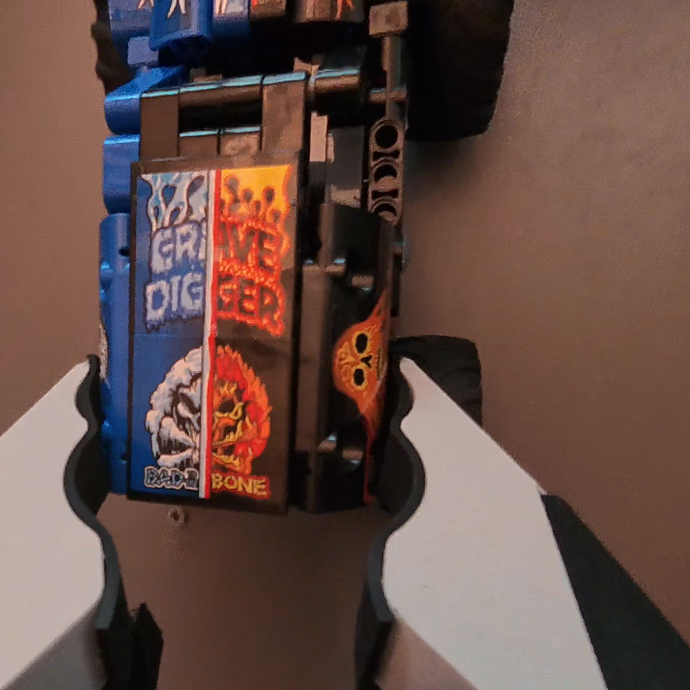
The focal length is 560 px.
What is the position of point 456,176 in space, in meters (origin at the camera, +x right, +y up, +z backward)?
(0.035, 0.055, -0.207)

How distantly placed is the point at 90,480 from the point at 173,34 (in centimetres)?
9.4

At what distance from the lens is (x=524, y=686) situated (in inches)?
2.46

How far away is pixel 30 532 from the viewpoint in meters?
0.072

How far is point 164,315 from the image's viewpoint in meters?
0.103

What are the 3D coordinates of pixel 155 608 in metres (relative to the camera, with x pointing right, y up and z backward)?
(-0.081, -0.112, -0.214)

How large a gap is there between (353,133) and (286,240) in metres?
0.035

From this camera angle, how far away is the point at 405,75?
0.129 metres

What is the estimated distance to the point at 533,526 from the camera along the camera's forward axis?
0.087 meters

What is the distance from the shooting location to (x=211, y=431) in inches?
3.98

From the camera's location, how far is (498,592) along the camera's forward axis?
0.074 metres

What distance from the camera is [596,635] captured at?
7.0 centimetres

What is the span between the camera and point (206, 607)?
212mm

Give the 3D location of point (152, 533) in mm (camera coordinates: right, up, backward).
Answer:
(-81, -79, -215)
